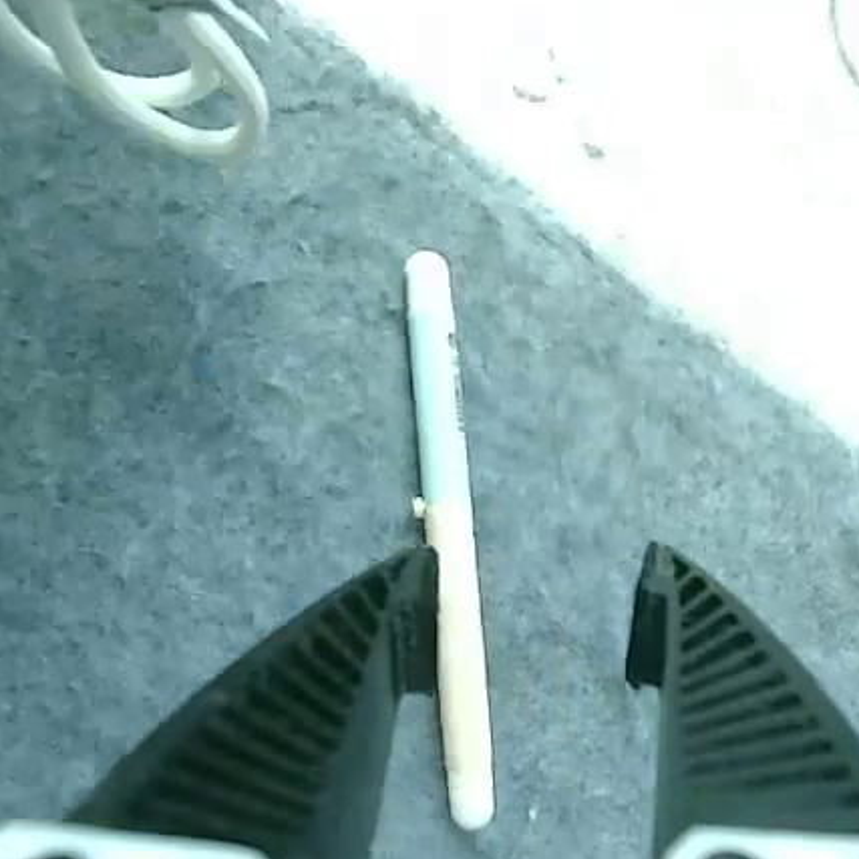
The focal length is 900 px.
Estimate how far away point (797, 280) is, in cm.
24.9
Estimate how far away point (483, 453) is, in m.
0.235
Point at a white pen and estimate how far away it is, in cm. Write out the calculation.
Pixel: (445, 524)
Endpoints: (419, 252), (473, 829)
Span in the image = √((473 - 419)² + (829 - 252)²) = 580 px
Actual span ≈ 14.6 cm
Depth = focal length · actual span / span in the image = 900 · 14.6 / 580 = 22.7 cm
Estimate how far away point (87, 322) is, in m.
0.225
